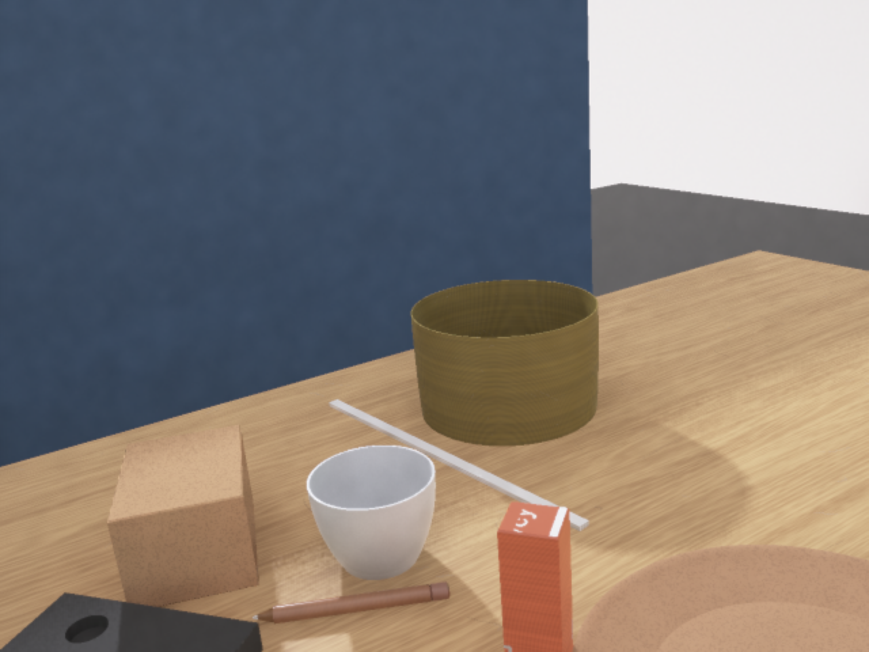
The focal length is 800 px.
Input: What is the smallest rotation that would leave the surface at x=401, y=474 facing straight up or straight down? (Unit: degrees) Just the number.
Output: 81
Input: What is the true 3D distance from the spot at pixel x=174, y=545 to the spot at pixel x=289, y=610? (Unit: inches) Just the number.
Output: 2.7
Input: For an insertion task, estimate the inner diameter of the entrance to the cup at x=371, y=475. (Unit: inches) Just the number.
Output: 2.6
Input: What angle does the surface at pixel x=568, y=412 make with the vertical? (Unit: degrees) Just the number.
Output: 2
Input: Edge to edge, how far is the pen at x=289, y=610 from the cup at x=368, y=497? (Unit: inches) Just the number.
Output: 0.6
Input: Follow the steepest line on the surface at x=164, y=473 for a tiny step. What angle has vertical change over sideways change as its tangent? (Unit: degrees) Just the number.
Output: 0
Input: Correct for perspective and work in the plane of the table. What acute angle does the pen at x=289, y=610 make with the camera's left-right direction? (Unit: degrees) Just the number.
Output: 7
